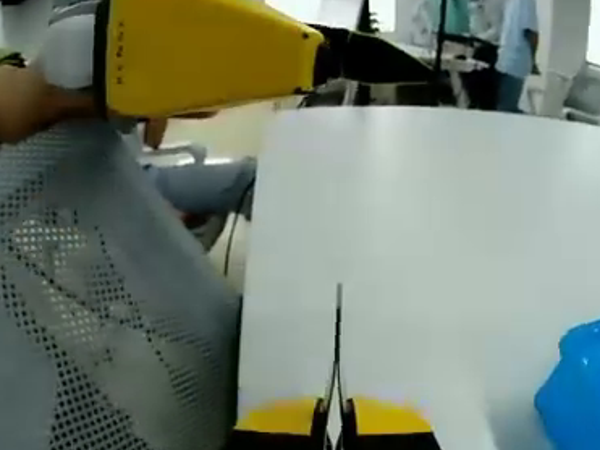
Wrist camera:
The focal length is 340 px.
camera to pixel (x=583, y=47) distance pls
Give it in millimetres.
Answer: Maybe 2421 millimetres.
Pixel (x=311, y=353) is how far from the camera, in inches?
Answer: Looks like 7.4 inches.
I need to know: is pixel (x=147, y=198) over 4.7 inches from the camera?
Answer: yes
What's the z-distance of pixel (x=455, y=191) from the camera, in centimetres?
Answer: 34.3 centimetres or so.
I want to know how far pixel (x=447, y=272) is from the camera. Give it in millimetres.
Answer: I'd estimate 237 millimetres.
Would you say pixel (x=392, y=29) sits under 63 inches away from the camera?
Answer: no
